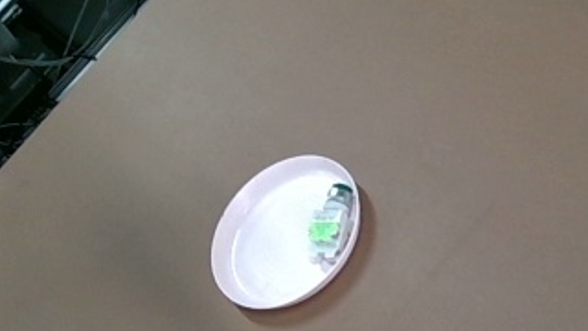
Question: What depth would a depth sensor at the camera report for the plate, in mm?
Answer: 755 millimetres.

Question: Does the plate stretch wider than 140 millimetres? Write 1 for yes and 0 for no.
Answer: 1

